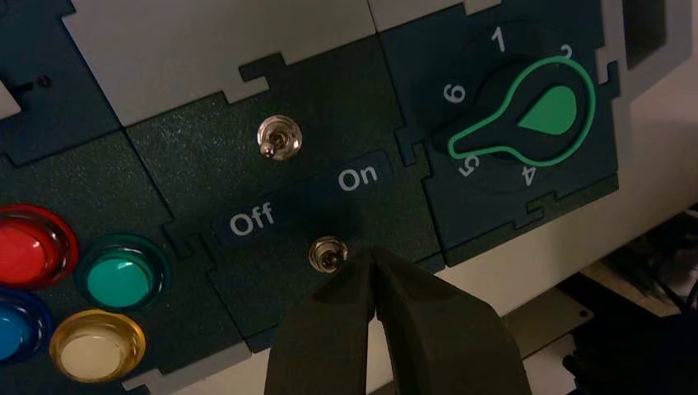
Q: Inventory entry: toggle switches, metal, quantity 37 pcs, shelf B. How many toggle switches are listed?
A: 37 pcs.
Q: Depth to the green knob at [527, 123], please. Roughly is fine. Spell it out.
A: Fourteen centimetres
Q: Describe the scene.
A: A dark gripper reaches toward a panel made of interlocking puzzle-like tiles. The panel has two metal toggle switches with Off and On labels, a numbered dial with a green-outlined knob, and a cluster of colored round buttons. Some light grey tiles and a pale surface surround the dark ones.
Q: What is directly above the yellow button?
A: The green button.
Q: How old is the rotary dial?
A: Can't tell from the photo.
